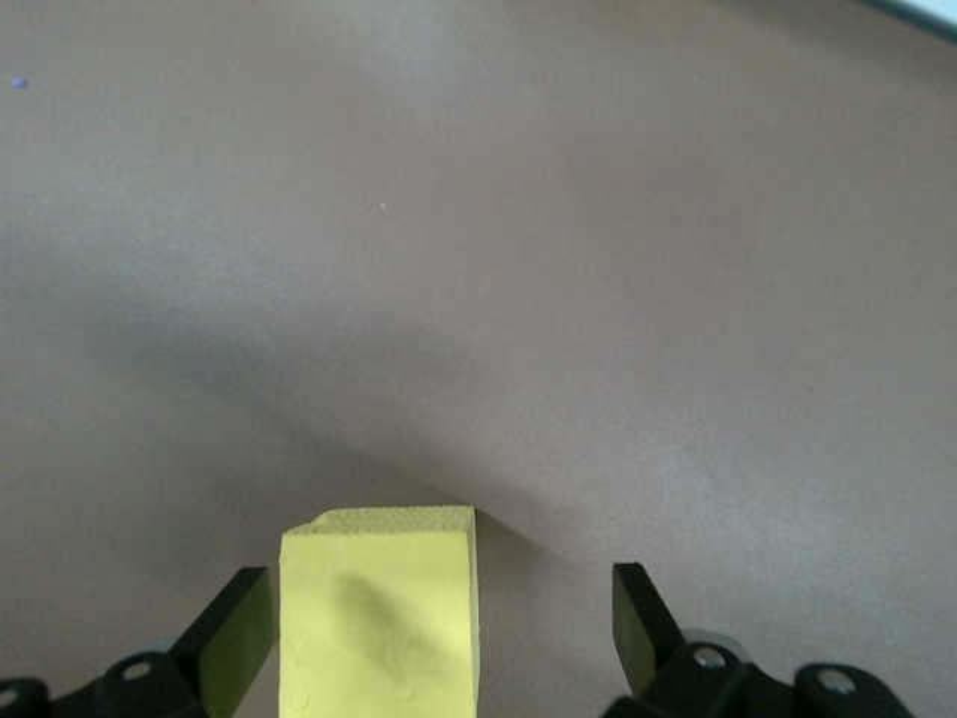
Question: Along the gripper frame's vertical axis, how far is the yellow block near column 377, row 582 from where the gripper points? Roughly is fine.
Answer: down by 1 cm

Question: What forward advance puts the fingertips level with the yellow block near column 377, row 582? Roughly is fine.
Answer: 1 cm

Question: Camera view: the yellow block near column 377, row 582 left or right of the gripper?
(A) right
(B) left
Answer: B

